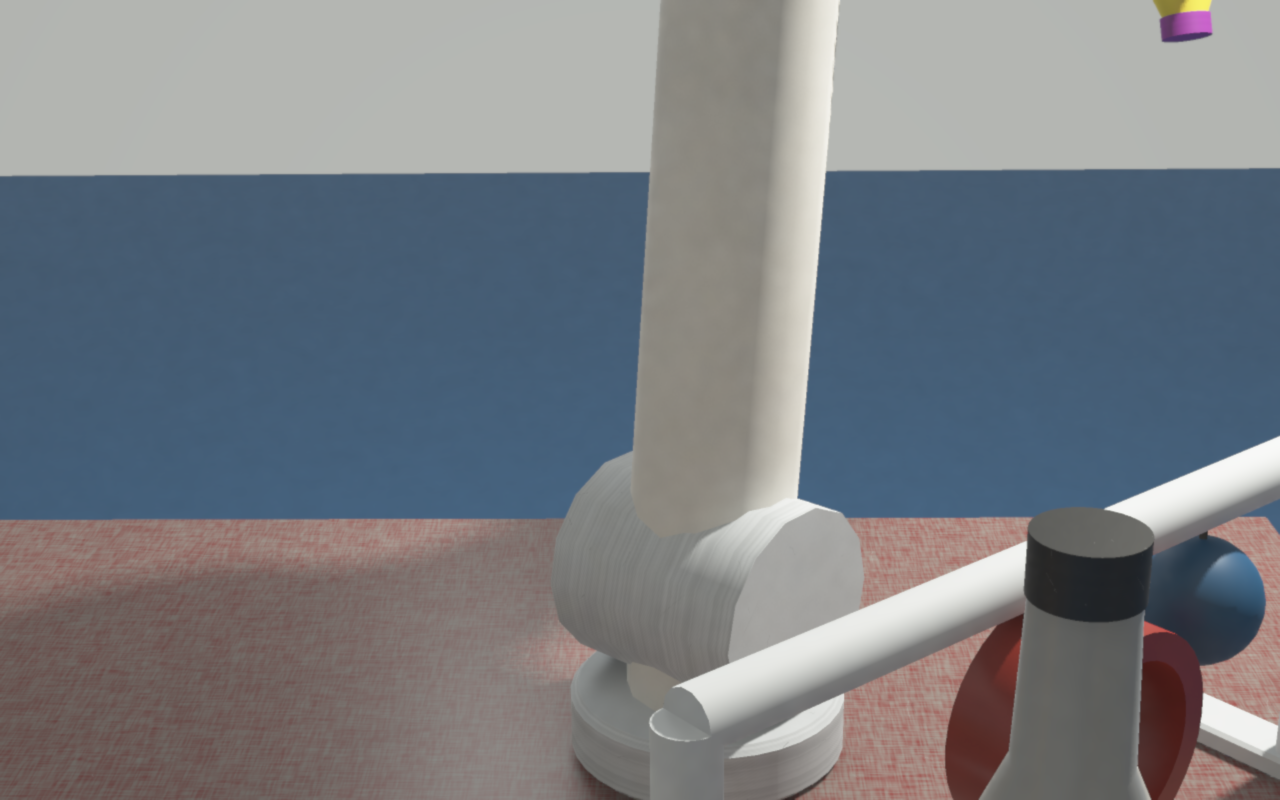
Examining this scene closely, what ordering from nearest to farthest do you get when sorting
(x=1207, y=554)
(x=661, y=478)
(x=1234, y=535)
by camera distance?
(x=1207, y=554), (x=661, y=478), (x=1234, y=535)

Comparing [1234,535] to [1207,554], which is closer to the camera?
[1207,554]

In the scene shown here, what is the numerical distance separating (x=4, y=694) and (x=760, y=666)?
53.5cm

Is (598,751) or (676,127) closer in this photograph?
(676,127)

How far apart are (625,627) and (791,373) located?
0.479 feet

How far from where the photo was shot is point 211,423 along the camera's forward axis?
10.629 feet

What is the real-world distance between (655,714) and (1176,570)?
275 mm

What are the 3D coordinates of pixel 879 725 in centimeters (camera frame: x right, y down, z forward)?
(12.3, 16.8, 95.5)

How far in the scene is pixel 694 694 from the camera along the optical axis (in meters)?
0.609

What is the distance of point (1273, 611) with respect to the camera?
107.1 cm

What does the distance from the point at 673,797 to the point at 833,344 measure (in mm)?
3034

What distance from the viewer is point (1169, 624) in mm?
780

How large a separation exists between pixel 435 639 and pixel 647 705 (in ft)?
0.615

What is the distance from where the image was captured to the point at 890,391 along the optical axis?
335.8 cm

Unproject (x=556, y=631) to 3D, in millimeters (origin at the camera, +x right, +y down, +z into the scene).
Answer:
(-48, 132, 1057)

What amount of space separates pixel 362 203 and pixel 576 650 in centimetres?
379.6

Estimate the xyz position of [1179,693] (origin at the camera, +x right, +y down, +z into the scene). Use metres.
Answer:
(0.211, 0.115, 0.726)

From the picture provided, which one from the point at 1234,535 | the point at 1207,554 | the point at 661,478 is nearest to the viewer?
the point at 1207,554

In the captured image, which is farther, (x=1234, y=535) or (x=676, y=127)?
(x=1234, y=535)

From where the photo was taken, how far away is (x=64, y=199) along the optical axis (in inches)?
188.55

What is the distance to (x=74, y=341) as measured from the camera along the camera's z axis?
3.680 metres

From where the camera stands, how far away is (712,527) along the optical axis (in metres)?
0.861

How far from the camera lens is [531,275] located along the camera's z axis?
4086 millimetres
